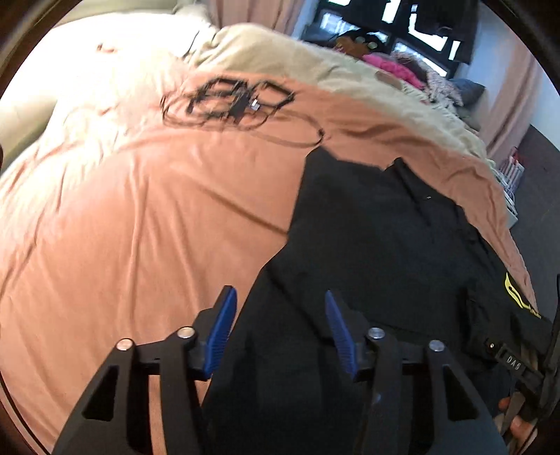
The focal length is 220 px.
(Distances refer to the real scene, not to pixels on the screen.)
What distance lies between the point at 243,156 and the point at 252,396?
0.339 m

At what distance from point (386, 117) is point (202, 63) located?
0.662 m

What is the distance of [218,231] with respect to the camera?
0.242m

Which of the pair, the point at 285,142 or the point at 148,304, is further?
the point at 285,142

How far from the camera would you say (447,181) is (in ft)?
1.605

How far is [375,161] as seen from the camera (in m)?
0.440

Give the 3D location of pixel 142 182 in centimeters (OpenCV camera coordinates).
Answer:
(-20.0, -8.0, 26.3)

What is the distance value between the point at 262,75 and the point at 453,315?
73.5 centimetres

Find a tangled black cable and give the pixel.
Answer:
(227,102)

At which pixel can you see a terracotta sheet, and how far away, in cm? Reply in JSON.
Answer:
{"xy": [157, 210], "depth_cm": 24.0}

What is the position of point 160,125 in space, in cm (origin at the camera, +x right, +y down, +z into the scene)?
(-25.4, -23.9, 36.7)

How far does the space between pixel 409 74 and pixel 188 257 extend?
5.585 ft

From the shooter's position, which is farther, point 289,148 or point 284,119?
point 284,119

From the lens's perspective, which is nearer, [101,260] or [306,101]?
[101,260]

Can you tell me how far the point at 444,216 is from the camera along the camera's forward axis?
1.161ft

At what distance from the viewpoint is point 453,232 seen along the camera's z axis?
1.081ft

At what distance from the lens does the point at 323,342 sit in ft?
0.577

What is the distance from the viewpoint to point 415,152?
0.494 meters

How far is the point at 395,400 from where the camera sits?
0.138 feet
